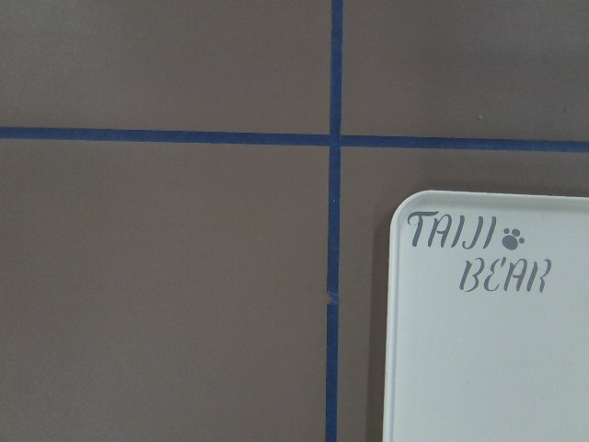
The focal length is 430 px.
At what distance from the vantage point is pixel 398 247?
1.204 ft

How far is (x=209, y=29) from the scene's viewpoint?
1.197 ft

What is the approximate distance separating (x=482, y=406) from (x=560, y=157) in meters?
0.229

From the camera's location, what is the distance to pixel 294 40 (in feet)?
1.208

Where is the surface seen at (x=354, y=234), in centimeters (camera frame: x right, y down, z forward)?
(5.1, 0.9, 36.9)

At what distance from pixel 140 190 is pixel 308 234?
5.80 inches

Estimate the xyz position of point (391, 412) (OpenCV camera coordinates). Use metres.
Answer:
(0.082, 0.160, 0.364)

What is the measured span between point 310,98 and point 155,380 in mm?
273

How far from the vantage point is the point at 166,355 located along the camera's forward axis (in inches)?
14.21

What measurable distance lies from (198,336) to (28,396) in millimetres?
150

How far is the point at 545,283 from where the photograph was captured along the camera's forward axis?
37.4cm

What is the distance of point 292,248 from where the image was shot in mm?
366

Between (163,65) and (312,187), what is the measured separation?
163 mm

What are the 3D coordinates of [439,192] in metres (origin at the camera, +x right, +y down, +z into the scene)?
(0.122, -0.026, 0.363)

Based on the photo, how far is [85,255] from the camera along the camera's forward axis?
359 millimetres

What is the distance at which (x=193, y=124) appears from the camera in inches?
14.32

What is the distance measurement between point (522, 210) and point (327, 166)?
0.573 ft

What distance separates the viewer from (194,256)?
0.363 m
